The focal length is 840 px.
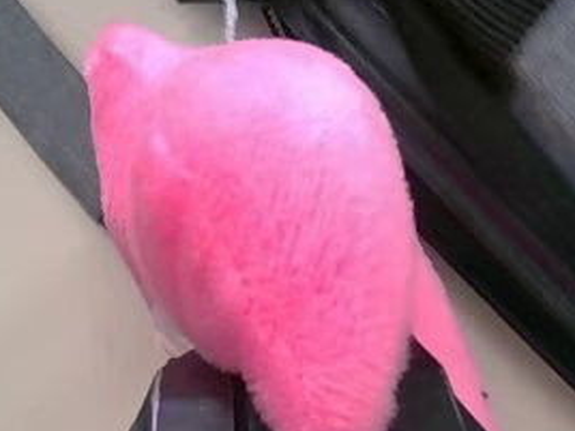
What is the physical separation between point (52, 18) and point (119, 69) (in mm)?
112

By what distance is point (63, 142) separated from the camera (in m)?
0.18

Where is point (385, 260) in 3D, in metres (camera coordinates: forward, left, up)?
(0.067, -0.007, -0.004)

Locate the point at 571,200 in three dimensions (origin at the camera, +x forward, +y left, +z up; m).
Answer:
(0.144, -0.046, 0.002)

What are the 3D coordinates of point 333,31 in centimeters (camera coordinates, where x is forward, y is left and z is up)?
(16.4, -0.8, 3.5)

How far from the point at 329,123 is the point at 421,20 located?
0.08 m

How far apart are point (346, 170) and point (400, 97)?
0.09 meters

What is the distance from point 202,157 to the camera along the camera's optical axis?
70 mm

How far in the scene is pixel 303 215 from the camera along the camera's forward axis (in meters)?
0.07

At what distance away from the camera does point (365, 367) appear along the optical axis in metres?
0.07

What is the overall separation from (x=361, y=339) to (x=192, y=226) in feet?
0.05

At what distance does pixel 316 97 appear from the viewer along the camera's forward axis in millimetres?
72

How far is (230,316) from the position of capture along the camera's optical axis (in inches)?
2.66

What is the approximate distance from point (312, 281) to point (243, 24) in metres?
0.13

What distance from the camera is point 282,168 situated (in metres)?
0.07

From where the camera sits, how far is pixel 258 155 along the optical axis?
0.07m

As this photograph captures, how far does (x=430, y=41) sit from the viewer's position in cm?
14.7

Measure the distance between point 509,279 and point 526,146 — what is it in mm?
27
